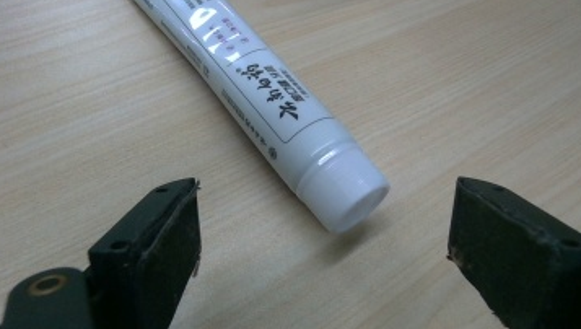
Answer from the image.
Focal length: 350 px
Depth comparison between the cap at (349, 201) and the point at (135, 0): which is farther? Reply in plain English.

The point at (135, 0) is farther.

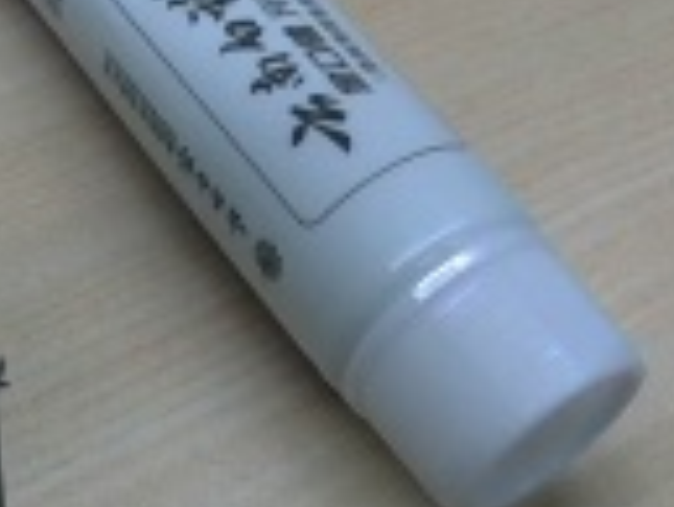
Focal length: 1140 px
Depth comparison between the point at (446, 499) and the point at (504, 133): which is farther? Reply in plain English.

The point at (504, 133) is farther.

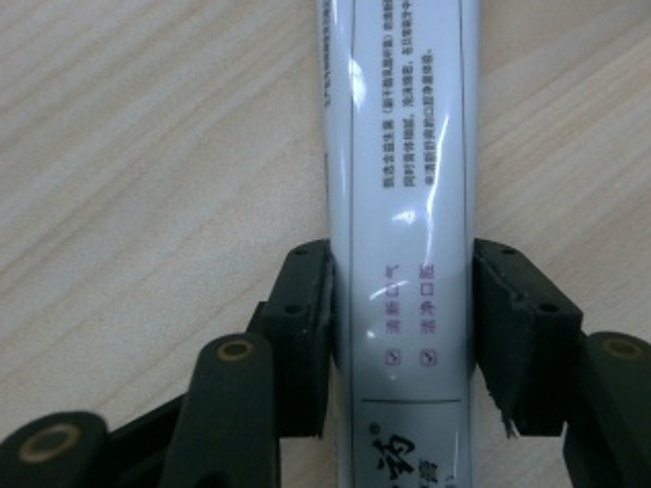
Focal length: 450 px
Depth comparison between the white toothpaste tube at (399, 152) and the point at (561, 80): which is farther? Reply in plain English.

The point at (561, 80) is farther.

